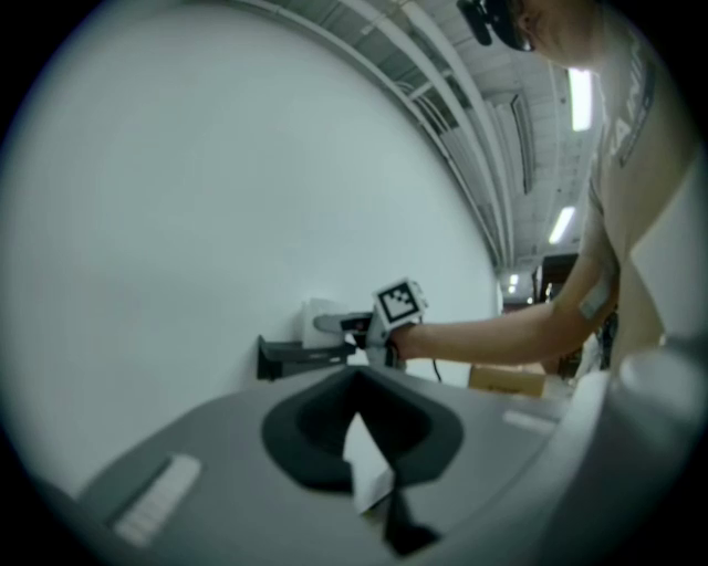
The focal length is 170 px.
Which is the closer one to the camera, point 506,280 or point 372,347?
point 372,347

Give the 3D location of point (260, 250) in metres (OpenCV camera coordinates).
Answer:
(-0.189, -0.065, 0.304)

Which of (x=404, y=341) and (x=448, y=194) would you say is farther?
(x=448, y=194)

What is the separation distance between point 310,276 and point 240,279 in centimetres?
14.9

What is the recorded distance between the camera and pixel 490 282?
273.6 centimetres

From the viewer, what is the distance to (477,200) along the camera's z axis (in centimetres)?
171.9

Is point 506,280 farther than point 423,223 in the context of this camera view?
Yes

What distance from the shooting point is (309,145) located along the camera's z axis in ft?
1.245

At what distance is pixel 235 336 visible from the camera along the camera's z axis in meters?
0.263

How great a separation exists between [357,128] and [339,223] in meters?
0.453

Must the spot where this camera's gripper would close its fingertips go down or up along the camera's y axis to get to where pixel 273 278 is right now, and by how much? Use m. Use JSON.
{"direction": "up", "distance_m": 0.063}

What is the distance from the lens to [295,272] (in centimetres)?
35.2

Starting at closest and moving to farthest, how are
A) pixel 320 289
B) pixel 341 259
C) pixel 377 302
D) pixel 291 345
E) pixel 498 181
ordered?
pixel 377 302
pixel 291 345
pixel 320 289
pixel 341 259
pixel 498 181

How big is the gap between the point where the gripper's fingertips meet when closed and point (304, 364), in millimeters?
191

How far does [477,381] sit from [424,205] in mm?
1847

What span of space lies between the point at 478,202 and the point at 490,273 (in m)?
1.741

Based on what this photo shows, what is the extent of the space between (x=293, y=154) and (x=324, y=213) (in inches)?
7.11

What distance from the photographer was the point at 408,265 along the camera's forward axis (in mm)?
657

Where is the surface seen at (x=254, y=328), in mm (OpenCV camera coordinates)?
(-194, 89, 289)

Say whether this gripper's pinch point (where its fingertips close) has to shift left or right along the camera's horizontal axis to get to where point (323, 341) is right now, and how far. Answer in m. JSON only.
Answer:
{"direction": "left", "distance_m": 0.067}

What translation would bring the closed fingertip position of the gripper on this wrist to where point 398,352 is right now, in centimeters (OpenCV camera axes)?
(6.6, 6.4, 15.5)

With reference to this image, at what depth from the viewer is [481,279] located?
1.942 metres

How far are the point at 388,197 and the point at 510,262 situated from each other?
14.419 ft

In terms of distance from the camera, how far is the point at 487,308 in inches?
90.30

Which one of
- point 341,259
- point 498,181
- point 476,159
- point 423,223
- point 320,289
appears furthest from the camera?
point 498,181

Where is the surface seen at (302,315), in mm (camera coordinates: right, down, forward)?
(-117, 73, 357)

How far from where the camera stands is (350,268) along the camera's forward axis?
454 millimetres
